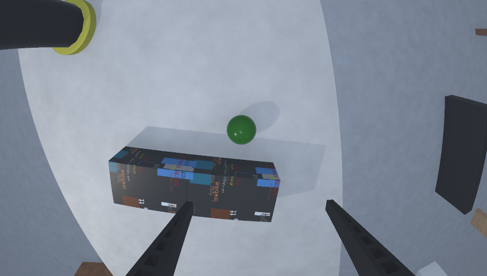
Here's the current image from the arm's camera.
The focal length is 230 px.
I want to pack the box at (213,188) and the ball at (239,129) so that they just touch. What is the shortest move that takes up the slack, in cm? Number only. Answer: 3.1
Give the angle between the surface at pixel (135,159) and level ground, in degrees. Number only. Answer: 90
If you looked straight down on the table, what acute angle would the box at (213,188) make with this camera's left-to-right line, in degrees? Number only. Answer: 7
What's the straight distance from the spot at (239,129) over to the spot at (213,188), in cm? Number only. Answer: 8.2
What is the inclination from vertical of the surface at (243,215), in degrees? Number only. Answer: 90
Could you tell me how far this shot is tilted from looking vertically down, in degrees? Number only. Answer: 18
